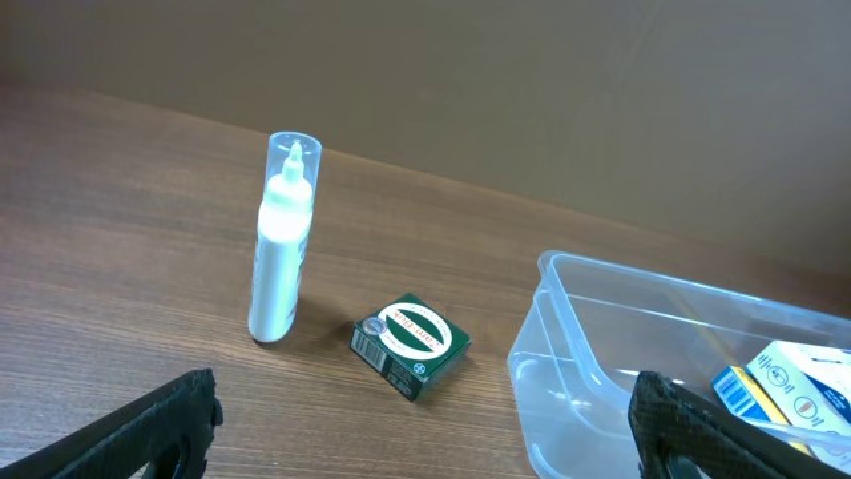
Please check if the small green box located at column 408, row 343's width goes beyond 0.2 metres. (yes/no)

no

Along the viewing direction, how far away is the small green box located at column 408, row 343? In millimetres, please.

~297 millimetres

